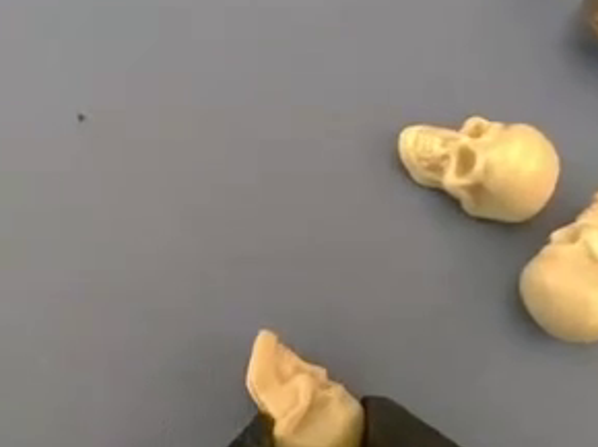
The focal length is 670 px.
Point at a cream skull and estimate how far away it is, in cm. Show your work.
Location: (302, 404)
Edges: (271, 418), (346, 389)
Size in pixels = √((346 - 271)² + (418 - 389)²) = 80 px
Actual size ≈ 1.2 cm
Distance = focal length × actual size / size in pixels = 670 × 1.2 / 80 = 10.1 cm
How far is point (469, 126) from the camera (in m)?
0.103
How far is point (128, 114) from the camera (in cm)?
11.4
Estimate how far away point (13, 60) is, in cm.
11.6
